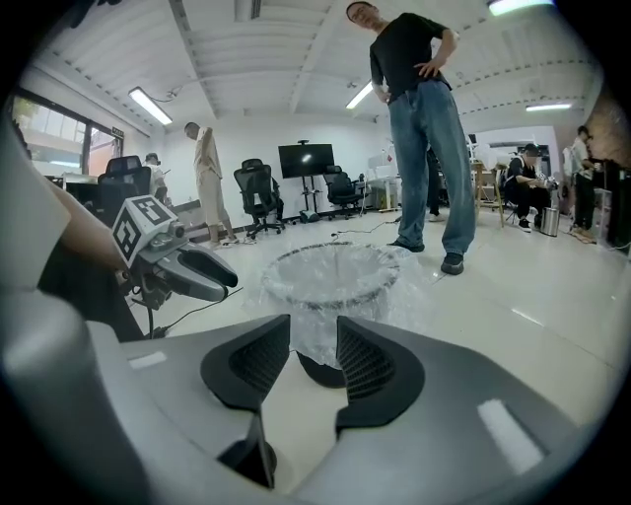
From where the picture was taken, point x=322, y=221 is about 2.9 m away.
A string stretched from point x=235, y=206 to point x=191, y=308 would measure 2.9 m.
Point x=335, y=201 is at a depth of 2.9 m.
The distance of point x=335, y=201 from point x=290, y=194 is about 1.1 m.
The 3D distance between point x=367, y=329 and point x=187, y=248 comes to 0.3 m.
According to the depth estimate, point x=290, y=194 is 3.3 m from the camera.
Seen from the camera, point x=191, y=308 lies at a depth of 0.6 m.
